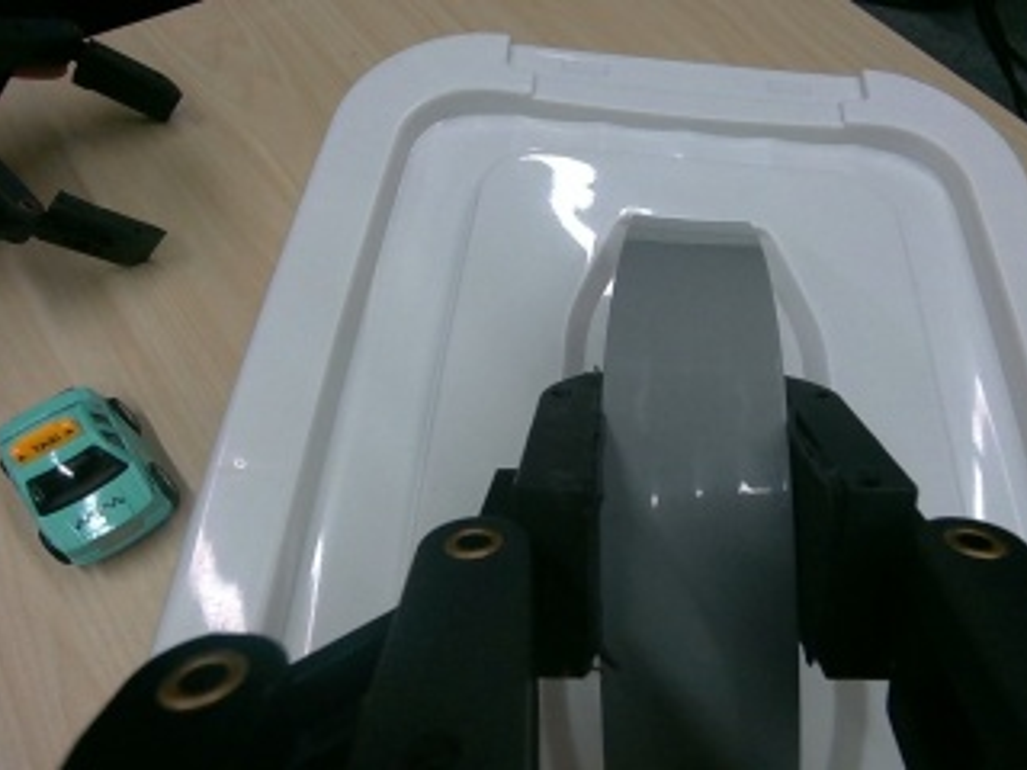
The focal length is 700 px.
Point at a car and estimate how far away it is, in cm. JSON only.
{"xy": [85, 473], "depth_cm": 23.6}
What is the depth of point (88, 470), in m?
0.24
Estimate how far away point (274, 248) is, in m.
0.33
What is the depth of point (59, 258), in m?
0.31
